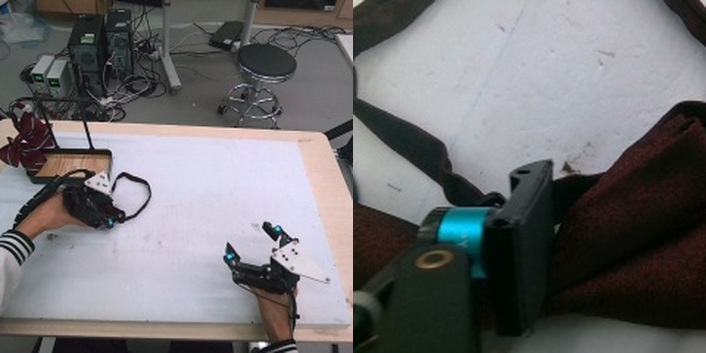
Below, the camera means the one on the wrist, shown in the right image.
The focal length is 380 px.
farthest of the neck strap @ (411, 138) and the spot at (555, 285)	neck strap @ (411, 138)
distance from camera to the spot at (546, 23) (cm)	13.3
measured depth of the spot at (376, 98) (cm)	14.4
the spot at (479, 114) camera range (cm)	13.1
closer to camera (the spot at (392, 28) vs the spot at (579, 86))	spot at (579, 86)
